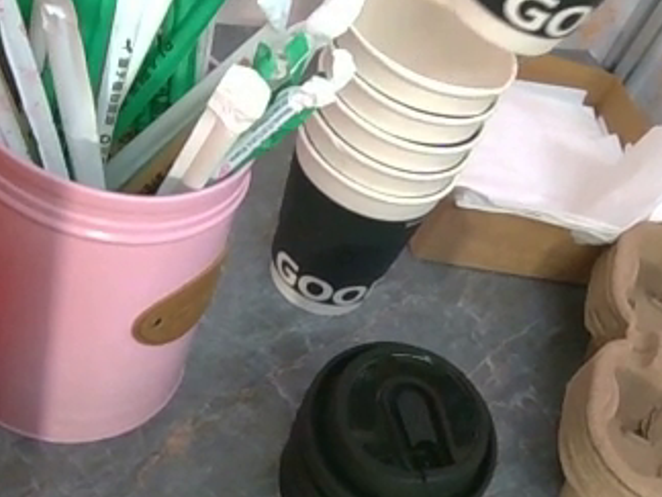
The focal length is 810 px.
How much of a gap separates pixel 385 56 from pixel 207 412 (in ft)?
0.635

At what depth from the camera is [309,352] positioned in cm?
45.1

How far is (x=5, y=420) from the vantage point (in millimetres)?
368

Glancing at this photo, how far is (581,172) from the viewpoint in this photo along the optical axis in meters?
0.623

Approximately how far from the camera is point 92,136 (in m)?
0.285

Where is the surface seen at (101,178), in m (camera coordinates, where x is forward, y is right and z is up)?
(0.303, -0.082, 0.025)

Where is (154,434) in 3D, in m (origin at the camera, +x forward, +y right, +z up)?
(0.390, -0.082, -0.088)

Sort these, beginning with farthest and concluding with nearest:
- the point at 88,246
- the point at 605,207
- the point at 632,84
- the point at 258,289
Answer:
the point at 632,84 → the point at 605,207 → the point at 258,289 → the point at 88,246

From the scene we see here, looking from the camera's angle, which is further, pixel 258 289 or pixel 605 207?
pixel 605 207

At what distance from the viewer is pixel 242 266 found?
479mm

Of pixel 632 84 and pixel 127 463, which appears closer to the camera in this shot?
pixel 127 463

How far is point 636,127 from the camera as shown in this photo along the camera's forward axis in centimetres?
65.3

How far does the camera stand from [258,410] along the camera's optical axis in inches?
16.34

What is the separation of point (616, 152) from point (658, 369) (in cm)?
27.6

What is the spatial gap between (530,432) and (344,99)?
0.740 ft

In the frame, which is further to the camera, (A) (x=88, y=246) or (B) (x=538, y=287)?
(B) (x=538, y=287)

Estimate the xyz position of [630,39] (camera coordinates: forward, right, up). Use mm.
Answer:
(848, 326, 228)

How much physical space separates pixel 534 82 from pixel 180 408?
44.1 cm

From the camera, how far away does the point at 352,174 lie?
1.274 feet

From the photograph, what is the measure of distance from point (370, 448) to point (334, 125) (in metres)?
0.150

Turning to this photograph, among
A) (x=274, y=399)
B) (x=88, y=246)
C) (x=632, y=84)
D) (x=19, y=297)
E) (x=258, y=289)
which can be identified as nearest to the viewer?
(x=88, y=246)

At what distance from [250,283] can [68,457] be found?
5.66 inches

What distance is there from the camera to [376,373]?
35.2cm
